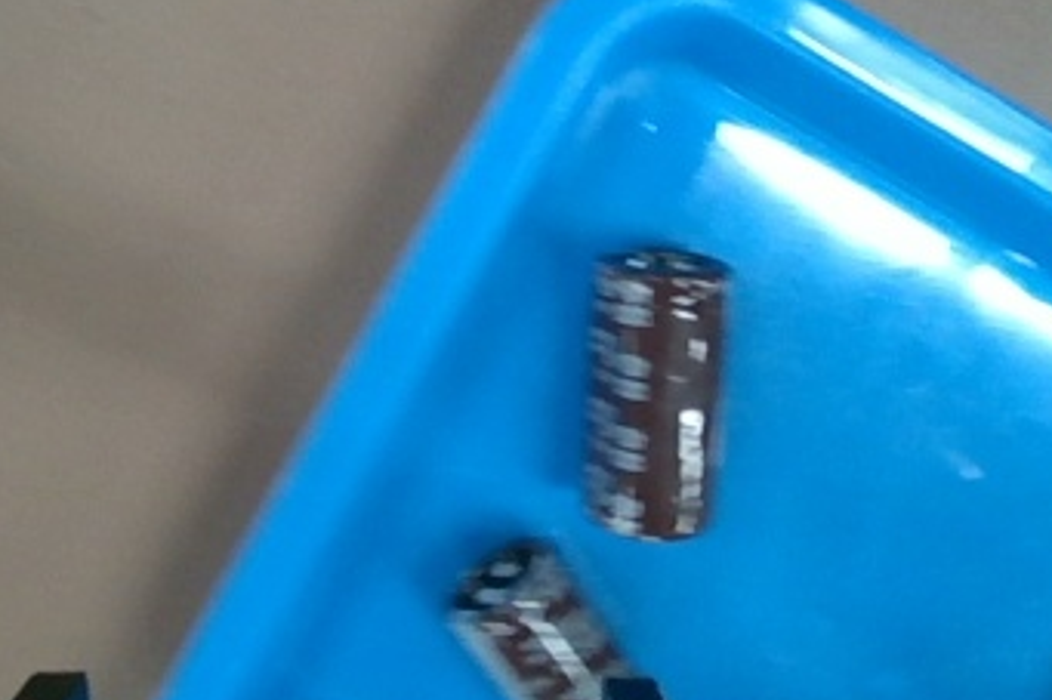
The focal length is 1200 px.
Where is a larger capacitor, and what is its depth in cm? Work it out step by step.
Position in the image: (655, 393)
Edges: (588, 389), (720, 396)
Size in the image = sqrt((720 - 588)^2 + (396 - 389)^2) = 132 px
True size: about 2.9 cm
Distance = focal length * true size / size in the image = 1200 * 2.9 / 132 = 26.4 cm
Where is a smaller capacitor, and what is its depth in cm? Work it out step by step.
Position in the image: (535, 642)
Edges: (501, 688), (596, 613)
Size in the image = sqrt((596 - 501)^2 + (688 - 613)^2) = 121 px
True size: about 2.8 cm
Distance = focal length * true size / size in the image = 1200 * 2.8 / 121 = 27.8 cm
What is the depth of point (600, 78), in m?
0.25
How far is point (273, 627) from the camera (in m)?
0.27
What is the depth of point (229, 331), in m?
0.28
